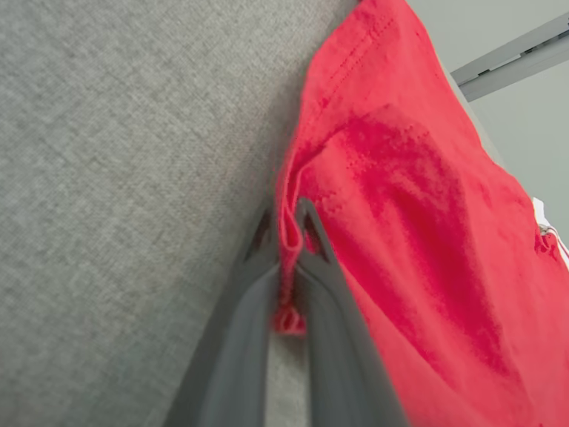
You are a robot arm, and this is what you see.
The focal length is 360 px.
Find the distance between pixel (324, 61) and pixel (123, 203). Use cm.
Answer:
Approx. 10.2 centimeters
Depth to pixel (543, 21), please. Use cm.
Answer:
Approx. 56.9 centimeters
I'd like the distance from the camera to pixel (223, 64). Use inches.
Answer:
Approx. 4.4 inches
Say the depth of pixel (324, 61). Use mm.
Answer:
Approx. 144 millimeters
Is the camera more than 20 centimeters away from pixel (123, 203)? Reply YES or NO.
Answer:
NO
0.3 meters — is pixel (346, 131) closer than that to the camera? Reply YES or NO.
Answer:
YES
